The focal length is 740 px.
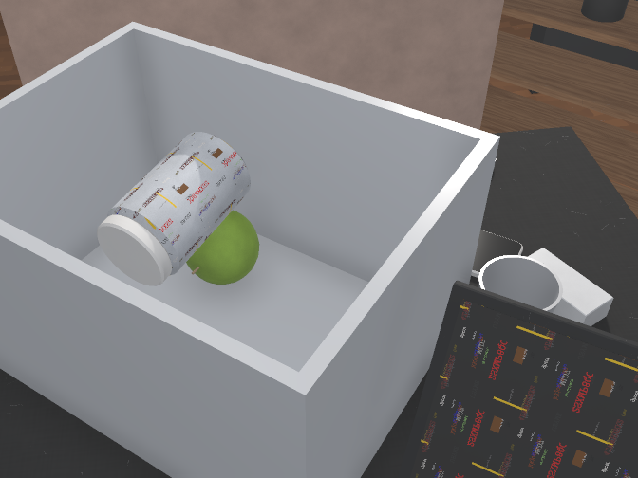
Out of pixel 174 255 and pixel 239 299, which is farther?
pixel 239 299

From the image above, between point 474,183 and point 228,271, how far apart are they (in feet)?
0.891

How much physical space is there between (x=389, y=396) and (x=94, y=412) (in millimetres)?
253

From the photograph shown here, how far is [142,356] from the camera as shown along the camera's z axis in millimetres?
507

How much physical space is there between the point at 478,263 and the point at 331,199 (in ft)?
0.596

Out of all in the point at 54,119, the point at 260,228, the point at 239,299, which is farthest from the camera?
the point at 260,228

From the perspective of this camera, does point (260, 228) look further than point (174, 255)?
Yes

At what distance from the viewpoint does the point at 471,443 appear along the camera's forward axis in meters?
0.537

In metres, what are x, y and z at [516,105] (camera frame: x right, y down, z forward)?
(0.497, -0.337, 1.887)

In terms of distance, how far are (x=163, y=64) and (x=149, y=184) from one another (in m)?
0.164

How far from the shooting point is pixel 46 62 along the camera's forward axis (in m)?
1.159

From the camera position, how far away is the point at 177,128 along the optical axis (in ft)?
2.645

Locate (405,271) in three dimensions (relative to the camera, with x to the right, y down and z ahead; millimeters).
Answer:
(60, 23, 510)

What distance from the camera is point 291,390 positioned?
425 mm

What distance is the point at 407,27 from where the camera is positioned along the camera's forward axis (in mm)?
1223

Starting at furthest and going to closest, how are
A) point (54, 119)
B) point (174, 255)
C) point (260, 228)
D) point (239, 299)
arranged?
point (260, 228) > point (239, 299) > point (54, 119) > point (174, 255)

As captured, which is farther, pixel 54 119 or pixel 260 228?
pixel 260 228

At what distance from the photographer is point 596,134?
1796 mm

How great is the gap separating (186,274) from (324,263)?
5.92 inches

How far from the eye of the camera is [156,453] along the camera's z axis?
1.991 ft

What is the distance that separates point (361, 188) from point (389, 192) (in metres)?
0.031

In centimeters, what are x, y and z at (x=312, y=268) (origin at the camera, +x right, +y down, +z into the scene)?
(-0.7, 3.2, 80.1)

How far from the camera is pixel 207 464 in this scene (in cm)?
56.0
